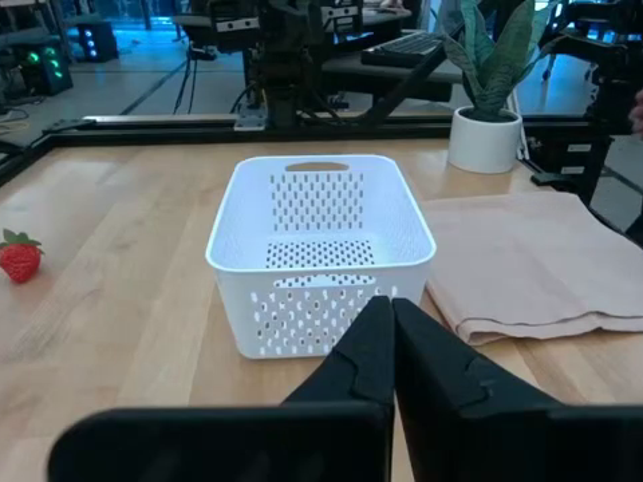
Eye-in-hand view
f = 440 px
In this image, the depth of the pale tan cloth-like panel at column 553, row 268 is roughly 38 cm.
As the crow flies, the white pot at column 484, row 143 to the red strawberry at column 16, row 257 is 53 cm.
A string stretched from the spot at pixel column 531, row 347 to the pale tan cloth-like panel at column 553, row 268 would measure 11 cm.
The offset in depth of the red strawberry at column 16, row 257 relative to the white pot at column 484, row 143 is -18 cm.
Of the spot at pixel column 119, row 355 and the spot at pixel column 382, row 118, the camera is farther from the spot at pixel column 382, row 118.
